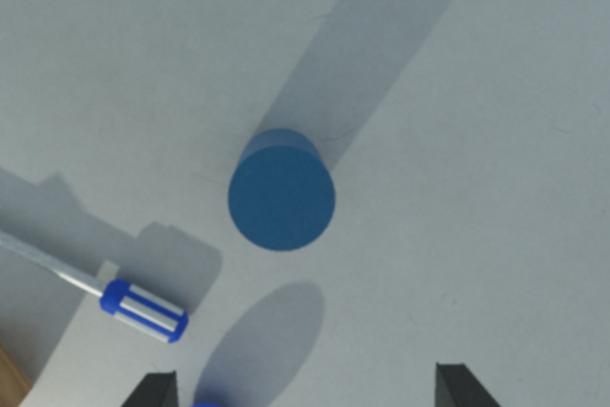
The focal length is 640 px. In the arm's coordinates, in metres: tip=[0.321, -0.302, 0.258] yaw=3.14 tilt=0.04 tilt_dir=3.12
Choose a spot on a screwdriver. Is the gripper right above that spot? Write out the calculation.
Screwdriver: at (112, 293)
Spot straight below the gripper: (291, 228)
Gap right in the image ≈ -0.088 m
Gap up in the image ≈ -0.026 m
Image right, in the arm's axes = (cos(yaw), sin(yaw)) = (cos(3.14), sin(3.14)) = (-1.000, 0.002)
Image up, in the arm's axes = (-sin(yaw), cos(yaw)) = (-0.002, -1.000)
Move = gap right × image right + gap up × image up = -0.088 × (-1.000, 0.002) + (-0.026) × (-0.002, -1.000) = (0.088, 0.026) m
Target = tip + move = (0.321, -0.302) + (0.088, 0.026) = (0.409, -0.276) m
Length of the move = √(0.088² + 0.026²) = 0.092 m
Lined up (within 0.02 m)? 0.092 ≥ 0.02, so no
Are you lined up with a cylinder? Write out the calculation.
Cylinder: at (281, 191)
Spot straight below the gripper: (291, 228)
Gap right in the image ≈ -0.005 m
Gap up in the image ≈ 0.032 m
Image right, in the arm's axes = (cos(yaw), sin(yaw)) = (cos(3.14), sin(3.14)) = (-1.000, 0.002)
Image up, in the arm's axes = (-sin(yaw), cos(yaw)) = (-0.002, -1.000)
Move = gap right × image right + gap up × image up = -0.005 × (-1.000, 0.002) + 0.032 × (-0.002, -1.000) = (0.005, -0.032) m
Target = tip + move = (0.321, -0.302) + (0.005, -0.032) = (0.326, -0.334) m
Length of the move = √(0.005² + (-0.032)²) = 0.032 m
Lined up (within 0.02 m)? 0.032 ≥ 0.02, so no
